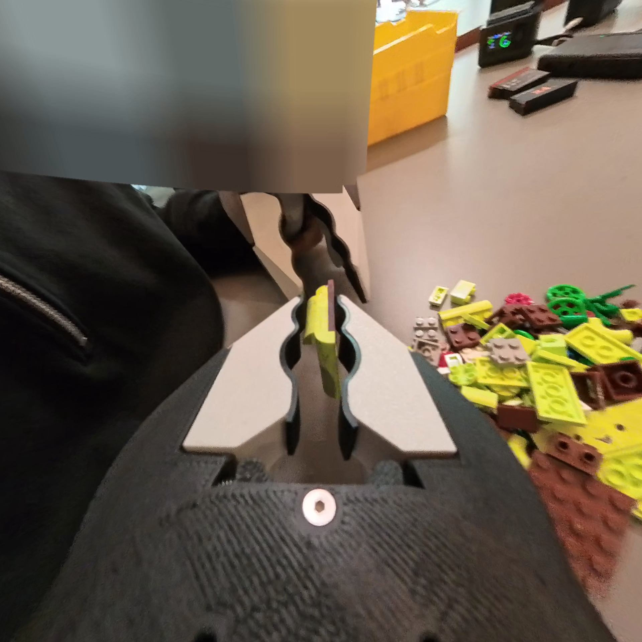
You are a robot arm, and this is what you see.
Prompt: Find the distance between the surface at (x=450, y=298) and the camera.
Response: The surface at (x=450, y=298) sits about 19.8cm away.

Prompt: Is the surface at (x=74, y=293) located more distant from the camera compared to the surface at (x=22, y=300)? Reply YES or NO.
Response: YES

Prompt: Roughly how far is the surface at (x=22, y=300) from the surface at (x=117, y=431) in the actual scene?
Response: approx 9.0cm

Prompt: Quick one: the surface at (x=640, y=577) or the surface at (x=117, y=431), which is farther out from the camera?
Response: The surface at (x=117, y=431).

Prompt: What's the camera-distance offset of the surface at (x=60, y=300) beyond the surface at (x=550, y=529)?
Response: 11.2cm, approximately.

